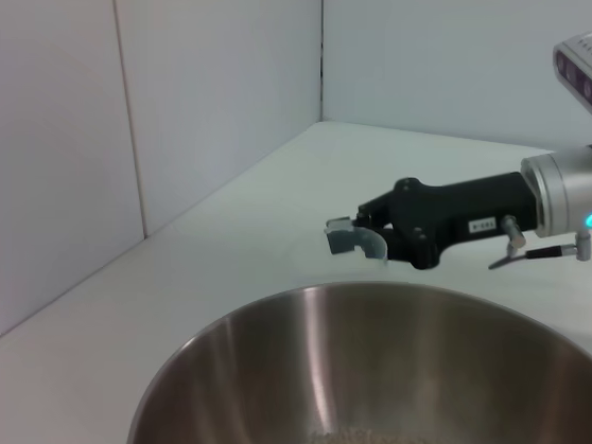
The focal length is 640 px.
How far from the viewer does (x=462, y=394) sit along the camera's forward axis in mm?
374

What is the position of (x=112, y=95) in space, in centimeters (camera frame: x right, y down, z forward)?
(-14.6, -10.1, 51.9)

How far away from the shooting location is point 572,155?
422 millimetres

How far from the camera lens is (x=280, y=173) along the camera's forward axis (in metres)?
0.749

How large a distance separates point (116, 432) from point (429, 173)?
474 mm

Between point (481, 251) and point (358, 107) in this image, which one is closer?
point (481, 251)

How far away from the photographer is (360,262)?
22.37 inches

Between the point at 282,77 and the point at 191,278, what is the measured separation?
0.336 metres

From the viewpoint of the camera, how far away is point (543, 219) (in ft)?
1.374

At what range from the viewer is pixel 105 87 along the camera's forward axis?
50.9cm

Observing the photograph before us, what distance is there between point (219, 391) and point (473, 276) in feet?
0.932

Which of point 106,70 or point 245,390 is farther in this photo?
point 106,70

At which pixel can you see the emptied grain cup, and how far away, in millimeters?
[351,237], 461 millimeters

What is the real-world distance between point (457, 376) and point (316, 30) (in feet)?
1.914

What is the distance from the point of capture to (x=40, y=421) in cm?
40.3

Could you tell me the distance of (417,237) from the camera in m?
0.427

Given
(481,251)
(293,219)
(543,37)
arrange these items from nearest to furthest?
(481,251) < (293,219) < (543,37)

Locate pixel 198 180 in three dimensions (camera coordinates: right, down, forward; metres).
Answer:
(-0.100, -0.043, 0.665)
